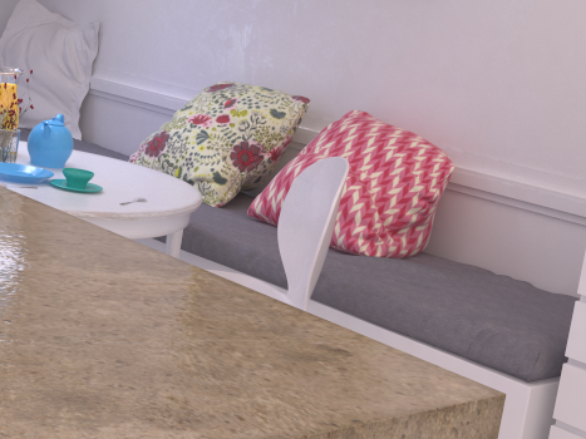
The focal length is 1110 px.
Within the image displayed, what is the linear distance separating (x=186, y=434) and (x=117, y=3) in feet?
14.4

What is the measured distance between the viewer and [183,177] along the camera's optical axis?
3.99 m

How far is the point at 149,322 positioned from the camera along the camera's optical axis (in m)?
1.11

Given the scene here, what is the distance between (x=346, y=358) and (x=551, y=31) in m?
2.67

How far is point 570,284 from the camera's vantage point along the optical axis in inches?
140

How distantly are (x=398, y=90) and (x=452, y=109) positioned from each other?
0.77ft

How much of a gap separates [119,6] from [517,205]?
222 cm

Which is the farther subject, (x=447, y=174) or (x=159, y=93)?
(x=159, y=93)

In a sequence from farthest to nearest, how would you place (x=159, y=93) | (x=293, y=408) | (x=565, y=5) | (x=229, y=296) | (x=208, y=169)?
(x=159, y=93), (x=208, y=169), (x=565, y=5), (x=229, y=296), (x=293, y=408)

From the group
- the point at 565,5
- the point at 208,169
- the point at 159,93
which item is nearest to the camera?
the point at 565,5

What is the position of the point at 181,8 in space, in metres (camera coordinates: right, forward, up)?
(-0.48, 4.73, 0.91)

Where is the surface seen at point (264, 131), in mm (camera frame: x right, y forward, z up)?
(-104, 4013, 319)

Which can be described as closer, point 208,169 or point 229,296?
point 229,296

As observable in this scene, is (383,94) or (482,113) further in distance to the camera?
(383,94)

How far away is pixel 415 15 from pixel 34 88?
2.04m

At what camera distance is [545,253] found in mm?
3610

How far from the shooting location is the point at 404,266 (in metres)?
3.43

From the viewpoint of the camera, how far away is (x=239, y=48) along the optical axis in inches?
177

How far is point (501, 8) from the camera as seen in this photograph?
3.69 meters

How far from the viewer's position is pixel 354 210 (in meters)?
3.50

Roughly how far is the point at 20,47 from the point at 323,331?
14.1 ft

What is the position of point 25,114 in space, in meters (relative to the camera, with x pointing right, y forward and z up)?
(-1.24, 5.07, 0.48)

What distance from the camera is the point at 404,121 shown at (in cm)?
396
